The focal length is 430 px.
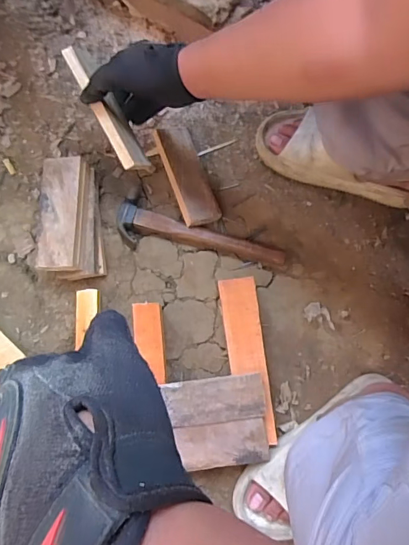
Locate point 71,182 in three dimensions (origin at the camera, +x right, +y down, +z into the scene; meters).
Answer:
(-0.203, -0.137, 0.656)

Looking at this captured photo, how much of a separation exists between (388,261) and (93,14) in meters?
0.700

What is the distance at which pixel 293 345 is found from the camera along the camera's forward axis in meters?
0.677

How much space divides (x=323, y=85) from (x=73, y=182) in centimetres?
41.2

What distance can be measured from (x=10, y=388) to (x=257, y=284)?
535 mm

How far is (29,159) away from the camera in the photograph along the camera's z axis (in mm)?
757

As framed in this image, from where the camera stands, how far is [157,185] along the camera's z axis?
0.739 m

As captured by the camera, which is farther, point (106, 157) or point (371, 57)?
point (106, 157)

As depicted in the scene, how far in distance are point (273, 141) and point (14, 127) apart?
458 mm

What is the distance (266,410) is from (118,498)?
19.95 inches

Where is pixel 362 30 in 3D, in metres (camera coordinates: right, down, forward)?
(0.119, -0.182, 0.323)

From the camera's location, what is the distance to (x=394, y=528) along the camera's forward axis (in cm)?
23.4

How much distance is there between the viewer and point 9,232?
2.369 ft

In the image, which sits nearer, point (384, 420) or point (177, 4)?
point (384, 420)

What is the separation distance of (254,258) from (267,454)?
0.291 metres

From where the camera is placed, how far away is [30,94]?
778 millimetres

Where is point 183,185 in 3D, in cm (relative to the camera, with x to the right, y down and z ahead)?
(-3.5, -14.1, 69.9)

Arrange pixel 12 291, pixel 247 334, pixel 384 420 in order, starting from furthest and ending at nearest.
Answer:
pixel 12 291, pixel 247 334, pixel 384 420

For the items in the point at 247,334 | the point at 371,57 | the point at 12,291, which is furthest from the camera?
the point at 12,291

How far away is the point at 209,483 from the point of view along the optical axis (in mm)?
642

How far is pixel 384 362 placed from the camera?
671 millimetres

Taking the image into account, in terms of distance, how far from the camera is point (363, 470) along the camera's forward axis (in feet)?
1.092

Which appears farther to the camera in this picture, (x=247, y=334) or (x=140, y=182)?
(x=140, y=182)
